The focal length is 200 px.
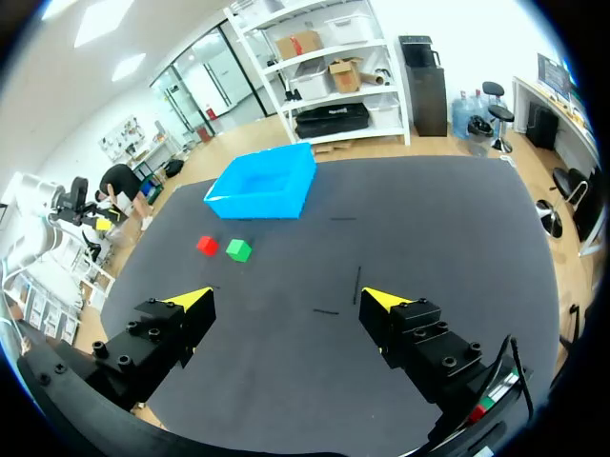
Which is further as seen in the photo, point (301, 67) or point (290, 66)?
point (290, 66)

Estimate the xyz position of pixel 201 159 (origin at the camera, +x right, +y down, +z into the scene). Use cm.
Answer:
(-167.0, -113.1, 326.4)

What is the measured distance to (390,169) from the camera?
38.1 centimetres

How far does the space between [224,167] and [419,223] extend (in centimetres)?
264.9

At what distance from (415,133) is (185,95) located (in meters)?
4.516

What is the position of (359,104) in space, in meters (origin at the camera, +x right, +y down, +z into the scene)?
(0.649, -1.163, 1.674)

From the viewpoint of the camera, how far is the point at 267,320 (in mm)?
273

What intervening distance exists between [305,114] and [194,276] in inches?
75.21

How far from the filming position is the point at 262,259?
0.355 meters

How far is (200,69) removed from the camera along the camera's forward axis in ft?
9.442

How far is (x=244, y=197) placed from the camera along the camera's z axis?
37.8 centimetres

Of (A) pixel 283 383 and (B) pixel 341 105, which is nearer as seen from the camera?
(A) pixel 283 383

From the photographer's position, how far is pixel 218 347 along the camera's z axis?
0.262 m

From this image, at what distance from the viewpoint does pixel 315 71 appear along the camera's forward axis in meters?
1.273

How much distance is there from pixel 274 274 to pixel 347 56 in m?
1.956

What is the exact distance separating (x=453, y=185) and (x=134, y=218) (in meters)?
3.304

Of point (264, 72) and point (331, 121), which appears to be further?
point (331, 121)

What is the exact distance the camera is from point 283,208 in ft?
1.217

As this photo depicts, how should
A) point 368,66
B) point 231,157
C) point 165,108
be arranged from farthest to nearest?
point 165,108
point 231,157
point 368,66

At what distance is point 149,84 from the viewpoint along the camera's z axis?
299.4 cm

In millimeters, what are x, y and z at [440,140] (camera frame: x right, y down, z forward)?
(1372, -763, 1404)

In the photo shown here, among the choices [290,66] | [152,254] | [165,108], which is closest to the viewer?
[152,254]

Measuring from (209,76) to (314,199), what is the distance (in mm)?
4237
